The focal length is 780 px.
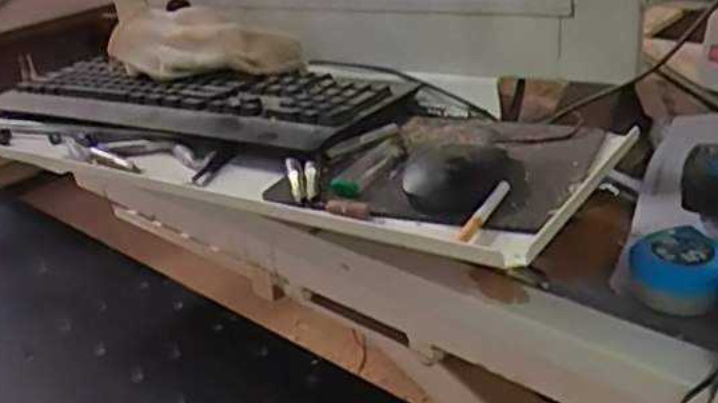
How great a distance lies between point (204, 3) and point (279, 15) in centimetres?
10.5

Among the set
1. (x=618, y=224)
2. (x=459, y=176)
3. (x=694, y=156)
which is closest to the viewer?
(x=459, y=176)

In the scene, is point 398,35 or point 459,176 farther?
point 398,35

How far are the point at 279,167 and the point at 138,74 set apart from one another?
0.33 m

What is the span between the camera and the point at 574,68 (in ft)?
2.09

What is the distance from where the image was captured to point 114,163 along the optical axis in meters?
0.71

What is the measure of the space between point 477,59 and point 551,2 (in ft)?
0.32

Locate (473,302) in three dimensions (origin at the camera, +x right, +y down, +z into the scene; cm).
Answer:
(8.9, 7.9, 60.8)

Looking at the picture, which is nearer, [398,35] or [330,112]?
[330,112]

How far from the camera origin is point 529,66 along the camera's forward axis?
67.0 cm

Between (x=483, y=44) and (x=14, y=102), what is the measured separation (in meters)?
0.53

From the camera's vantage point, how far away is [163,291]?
925 mm

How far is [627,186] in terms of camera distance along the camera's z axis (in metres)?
0.71

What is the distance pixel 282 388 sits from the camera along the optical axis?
731 millimetres

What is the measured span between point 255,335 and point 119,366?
141 mm

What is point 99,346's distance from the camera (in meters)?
0.82

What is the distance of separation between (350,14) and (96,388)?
437mm

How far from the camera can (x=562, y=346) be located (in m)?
0.56

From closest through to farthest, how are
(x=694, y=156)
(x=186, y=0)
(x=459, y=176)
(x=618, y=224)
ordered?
(x=459, y=176), (x=694, y=156), (x=618, y=224), (x=186, y=0)

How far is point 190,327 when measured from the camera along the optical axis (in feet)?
2.77

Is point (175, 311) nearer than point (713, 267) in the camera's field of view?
No

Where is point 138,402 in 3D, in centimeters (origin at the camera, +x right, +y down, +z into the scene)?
(-21.1, 19.2, 74.1)

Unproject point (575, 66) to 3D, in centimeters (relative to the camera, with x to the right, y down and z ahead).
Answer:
(17.5, -11.0, 63.3)
